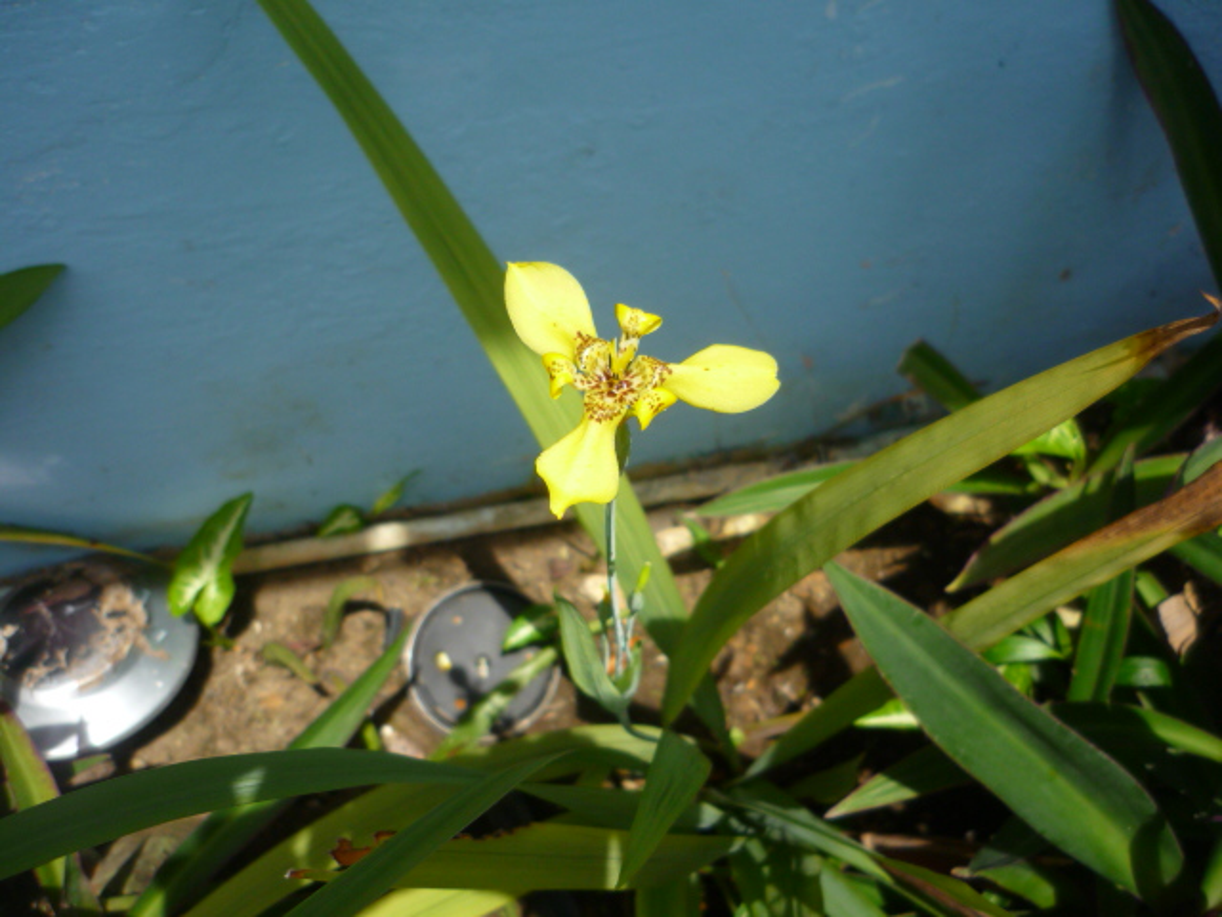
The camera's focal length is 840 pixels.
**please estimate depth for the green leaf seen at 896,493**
The depth is 27.4 cm.

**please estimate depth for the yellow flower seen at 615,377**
The depth is 25.3 cm.

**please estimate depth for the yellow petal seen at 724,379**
The depth is 24.0 cm.

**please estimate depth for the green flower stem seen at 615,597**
The depth is 31.1 cm.

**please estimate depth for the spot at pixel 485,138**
The depth is 35.1 cm.

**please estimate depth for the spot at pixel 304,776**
The depth is 27.2 cm.

